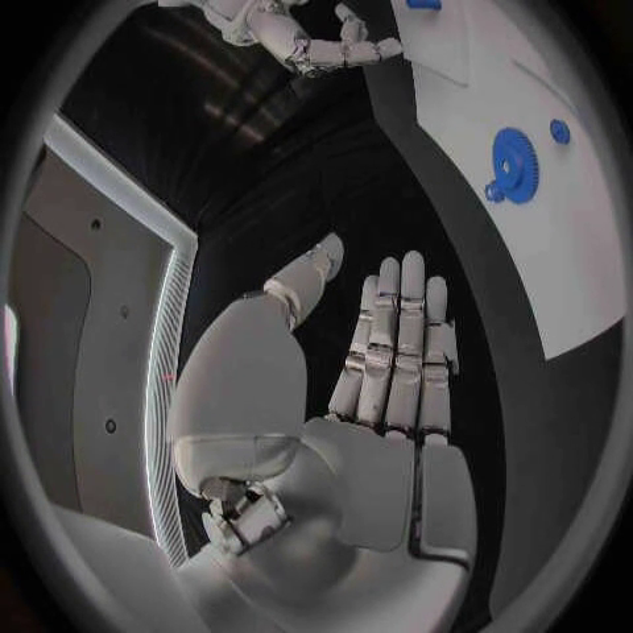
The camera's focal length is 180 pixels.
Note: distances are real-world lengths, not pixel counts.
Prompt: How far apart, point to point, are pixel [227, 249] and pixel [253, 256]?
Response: ~29.7 cm

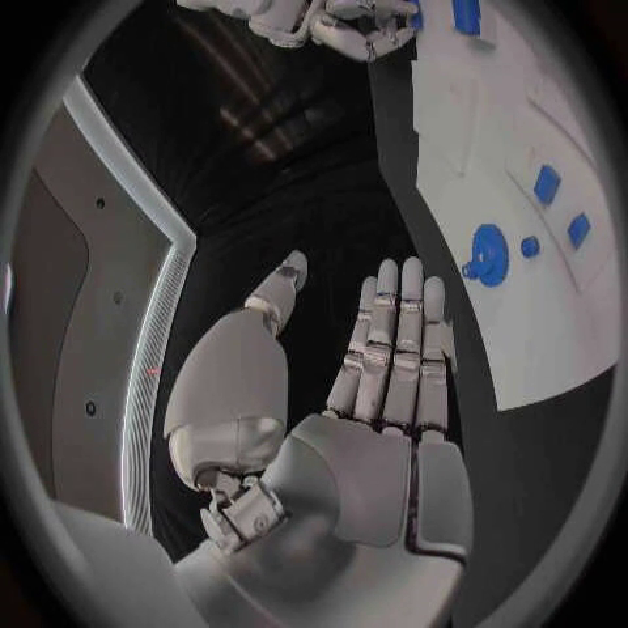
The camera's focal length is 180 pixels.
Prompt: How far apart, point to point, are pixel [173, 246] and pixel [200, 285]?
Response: ~42.6 cm

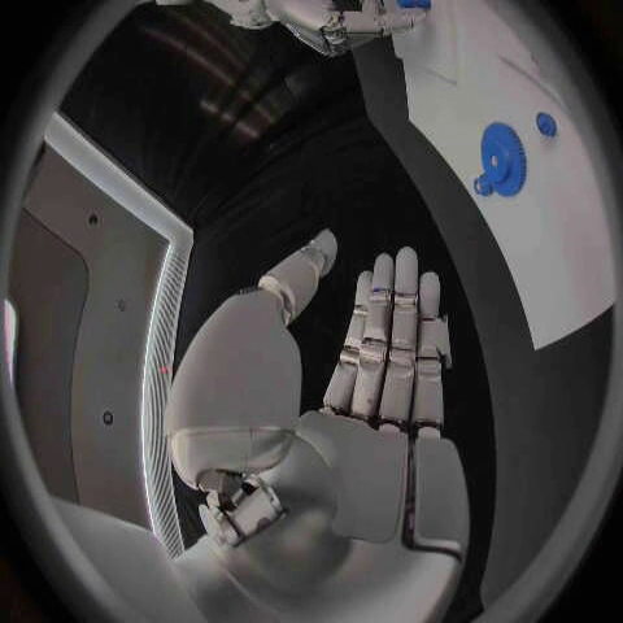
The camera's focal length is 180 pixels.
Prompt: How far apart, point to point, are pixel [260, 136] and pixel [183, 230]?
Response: ~92.0 cm

